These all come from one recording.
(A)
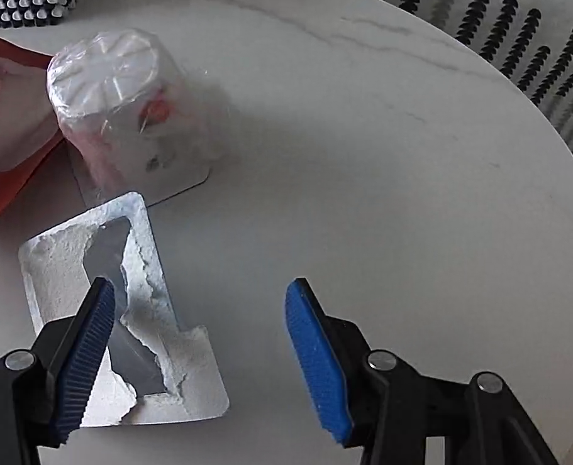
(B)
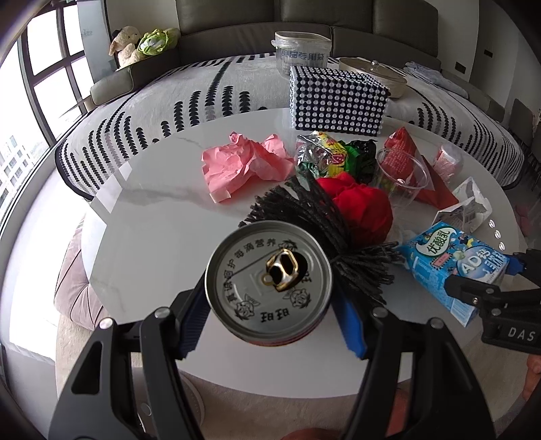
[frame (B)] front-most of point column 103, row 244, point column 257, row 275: point column 257, row 275
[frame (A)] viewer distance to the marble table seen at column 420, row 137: 212 mm
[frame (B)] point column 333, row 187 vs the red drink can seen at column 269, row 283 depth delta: 108 mm
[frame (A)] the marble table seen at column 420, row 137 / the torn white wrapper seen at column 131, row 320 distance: 180 mm
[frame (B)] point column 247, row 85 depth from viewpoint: 490 mm
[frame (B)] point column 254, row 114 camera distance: 424 mm
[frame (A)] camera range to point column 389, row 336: 163 mm
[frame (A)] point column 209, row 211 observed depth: 176 mm
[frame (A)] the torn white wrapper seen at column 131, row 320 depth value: 117 mm
